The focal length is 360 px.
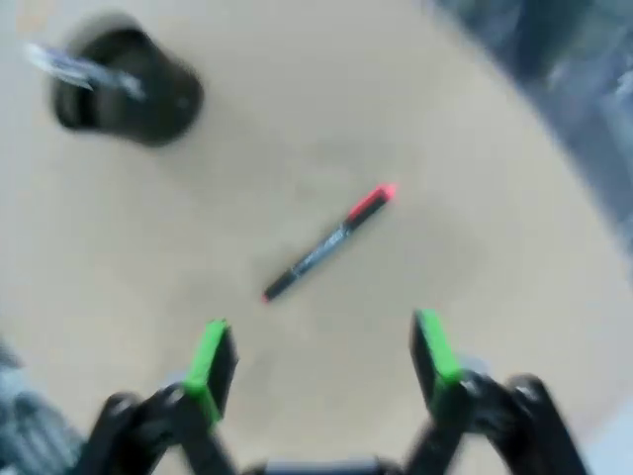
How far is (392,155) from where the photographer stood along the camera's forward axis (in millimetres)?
267

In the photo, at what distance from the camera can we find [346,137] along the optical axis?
0.873 feet

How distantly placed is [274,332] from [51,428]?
35.6 cm

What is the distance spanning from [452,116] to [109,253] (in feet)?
1.036

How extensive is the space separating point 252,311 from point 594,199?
33.2 cm

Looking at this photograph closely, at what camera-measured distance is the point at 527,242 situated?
271mm

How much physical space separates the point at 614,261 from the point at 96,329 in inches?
20.36

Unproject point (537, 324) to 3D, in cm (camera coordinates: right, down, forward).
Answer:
(20.2, 7.2, 28.1)

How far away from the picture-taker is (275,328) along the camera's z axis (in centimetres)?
29.0

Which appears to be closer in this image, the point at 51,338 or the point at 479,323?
the point at 479,323

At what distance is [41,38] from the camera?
257 millimetres

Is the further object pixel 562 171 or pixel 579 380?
pixel 579 380

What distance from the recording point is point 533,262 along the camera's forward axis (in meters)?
0.273

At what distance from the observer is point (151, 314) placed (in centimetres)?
29.3

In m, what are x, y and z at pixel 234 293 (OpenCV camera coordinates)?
(-0.067, 0.039, 0.286)

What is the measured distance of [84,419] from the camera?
322 mm

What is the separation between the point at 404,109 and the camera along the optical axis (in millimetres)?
262

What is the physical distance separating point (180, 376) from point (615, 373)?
46.9cm

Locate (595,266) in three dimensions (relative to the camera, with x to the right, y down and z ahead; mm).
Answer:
(268, 20, 271)

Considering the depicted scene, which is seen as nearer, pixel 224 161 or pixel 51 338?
pixel 224 161

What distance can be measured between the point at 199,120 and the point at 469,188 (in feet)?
0.734
